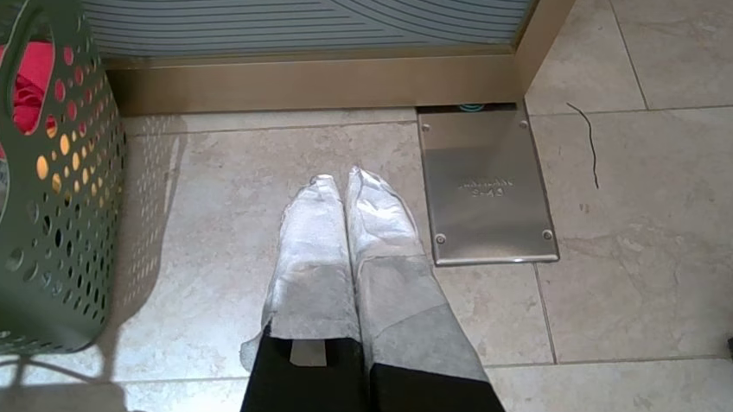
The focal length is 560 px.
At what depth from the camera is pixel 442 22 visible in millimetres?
685

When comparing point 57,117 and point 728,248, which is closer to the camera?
point 57,117

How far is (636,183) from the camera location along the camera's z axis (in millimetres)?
805

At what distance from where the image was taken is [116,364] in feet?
2.035

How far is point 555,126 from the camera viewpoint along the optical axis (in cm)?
83.3

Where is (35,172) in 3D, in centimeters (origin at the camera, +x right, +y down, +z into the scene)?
(-27.5, -2.9, 42.9)

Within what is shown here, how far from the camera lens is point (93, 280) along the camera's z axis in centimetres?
57.4

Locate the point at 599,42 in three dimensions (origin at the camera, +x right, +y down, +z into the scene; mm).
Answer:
(356, -254, 912)

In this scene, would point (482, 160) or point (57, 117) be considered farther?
point (482, 160)

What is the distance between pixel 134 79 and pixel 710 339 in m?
0.799

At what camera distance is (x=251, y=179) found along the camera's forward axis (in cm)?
75.0

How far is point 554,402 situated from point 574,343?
78mm

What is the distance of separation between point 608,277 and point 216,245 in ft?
1.637

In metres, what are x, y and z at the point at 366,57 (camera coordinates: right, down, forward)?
(-0.004, -0.195, 0.732)

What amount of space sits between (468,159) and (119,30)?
48.9cm

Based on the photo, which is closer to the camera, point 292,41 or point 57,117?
point 57,117

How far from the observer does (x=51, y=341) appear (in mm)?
538

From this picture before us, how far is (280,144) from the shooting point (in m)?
0.779

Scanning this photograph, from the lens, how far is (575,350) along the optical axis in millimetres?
692

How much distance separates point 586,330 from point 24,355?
677mm

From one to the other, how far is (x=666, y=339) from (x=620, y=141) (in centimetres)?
28.0
